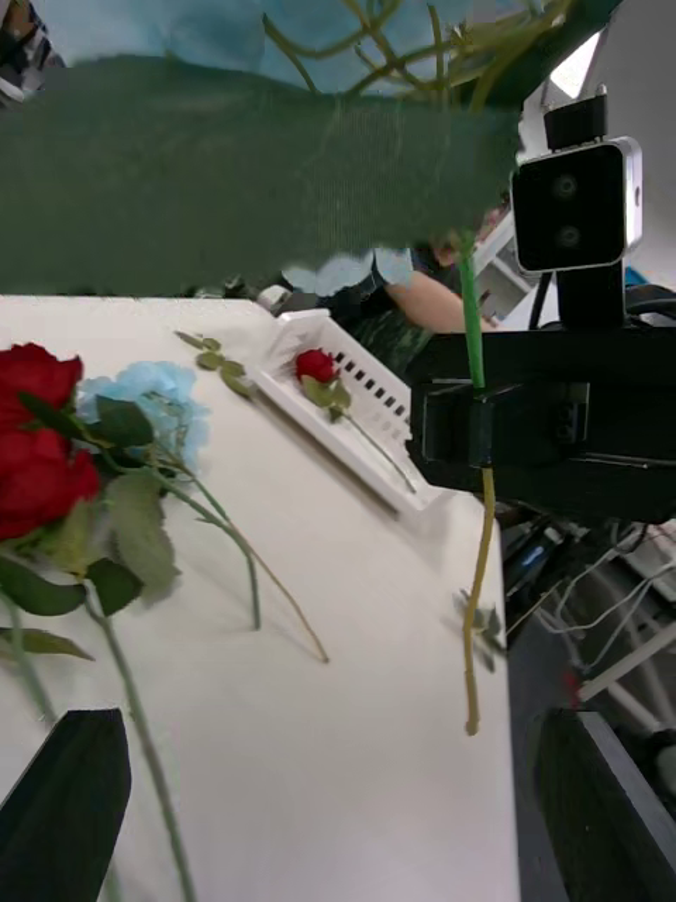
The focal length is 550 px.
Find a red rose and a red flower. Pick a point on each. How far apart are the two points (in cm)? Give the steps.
Red rose: at (38, 477), depth ≈ 33.9 cm
Red flower: at (317, 364), depth ≈ 94.1 cm
Difference in the image plane ≈ 22.4 cm
Depth difference = 94.1 - 33.9 = 60.2 cm
Distance = sqrt(difference in the image plane^2 + depth difference^2) = sqrt(22.4^2 + 60.2^2) = 64.2 cm
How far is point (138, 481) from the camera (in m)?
0.43
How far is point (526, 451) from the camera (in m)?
0.18
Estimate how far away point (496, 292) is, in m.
5.53
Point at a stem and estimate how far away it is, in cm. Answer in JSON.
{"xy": [151, 756], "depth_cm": 32.5}
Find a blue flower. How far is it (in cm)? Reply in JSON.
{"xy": [165, 396], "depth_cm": 46.4}
